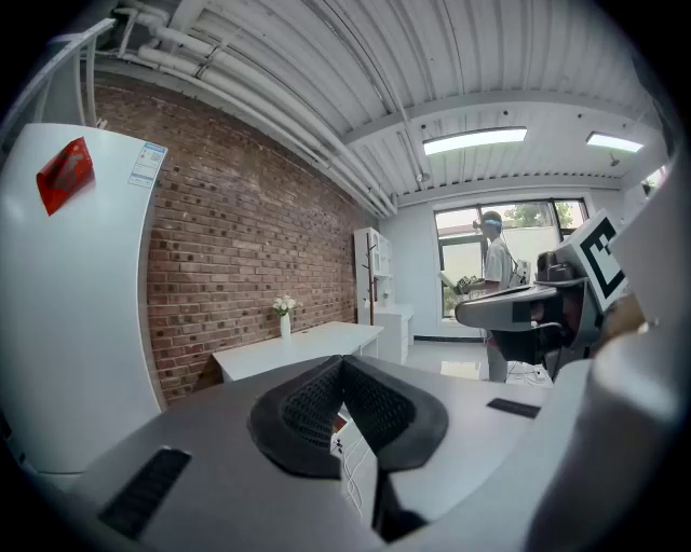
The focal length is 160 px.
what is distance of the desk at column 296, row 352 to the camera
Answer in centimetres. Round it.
~95 cm
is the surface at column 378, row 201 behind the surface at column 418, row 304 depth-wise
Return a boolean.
false
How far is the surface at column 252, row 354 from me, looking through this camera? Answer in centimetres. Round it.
~88 cm
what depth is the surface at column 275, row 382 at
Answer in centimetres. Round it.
~7 cm
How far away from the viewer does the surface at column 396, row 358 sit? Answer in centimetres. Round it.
~191 cm
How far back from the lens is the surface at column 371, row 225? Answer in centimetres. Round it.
~317 cm
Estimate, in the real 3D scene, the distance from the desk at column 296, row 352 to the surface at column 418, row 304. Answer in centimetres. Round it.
~283 cm
